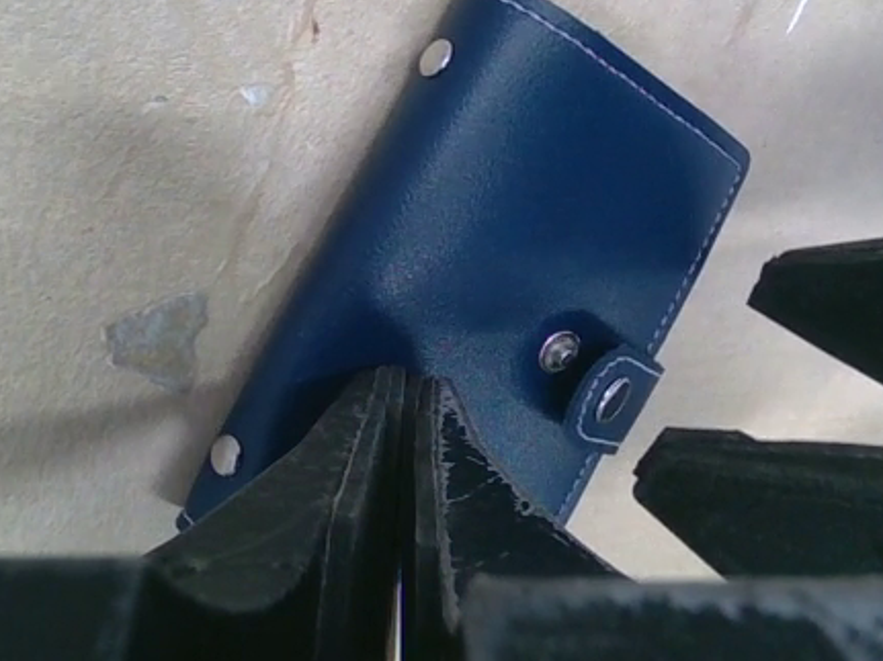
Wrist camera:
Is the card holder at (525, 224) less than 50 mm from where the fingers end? Yes
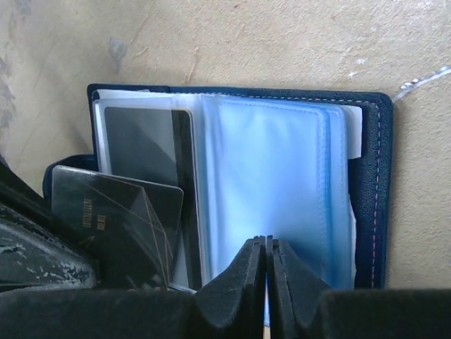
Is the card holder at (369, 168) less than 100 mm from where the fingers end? Yes
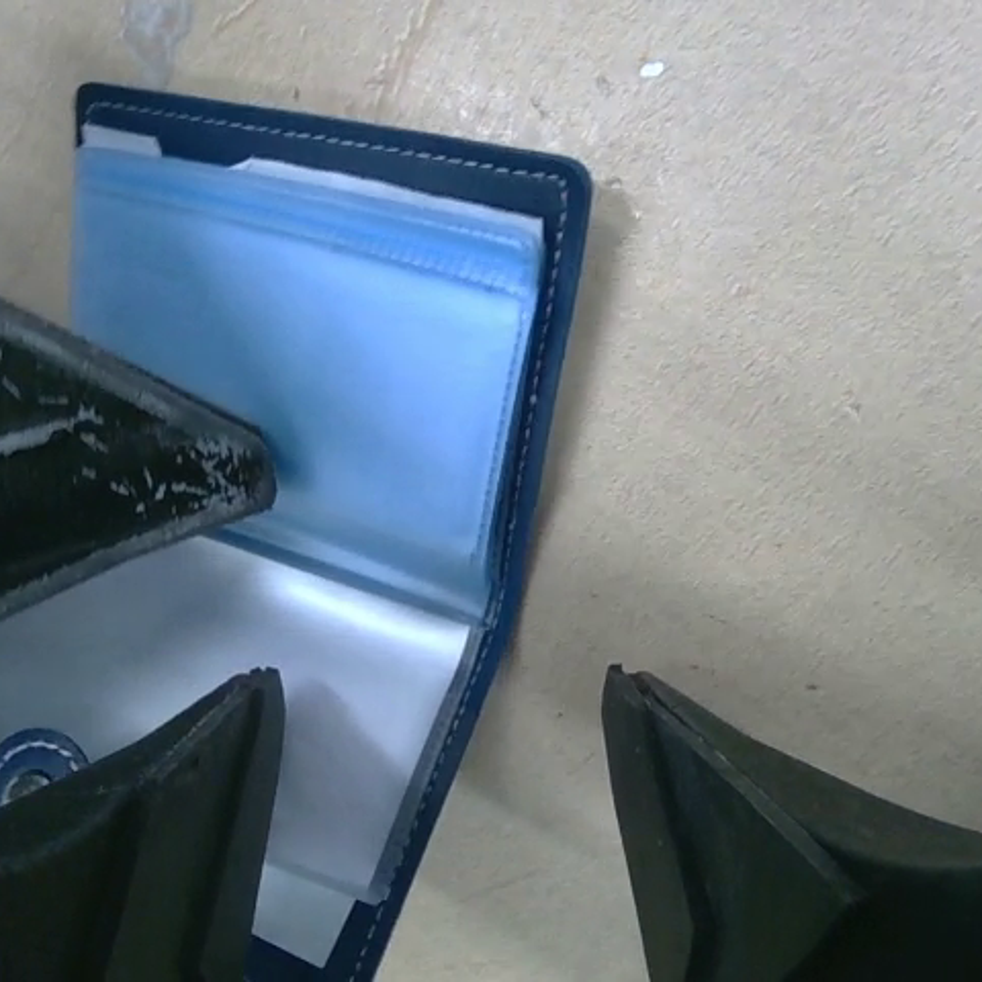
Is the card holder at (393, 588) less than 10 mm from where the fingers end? No
